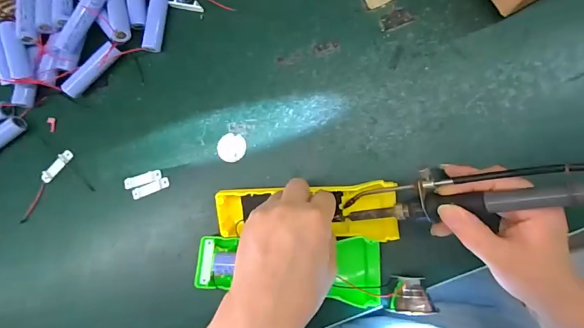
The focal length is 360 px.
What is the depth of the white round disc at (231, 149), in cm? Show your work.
Endpoints: (231, 132), (231, 163)
True size ≈ 3.0 cm
Size in pixels = 163 − 132 = 31 px
Distance from the camera = focal length × true size / size in pixels = 360 × 3.0 / 31 = 34.8 cm
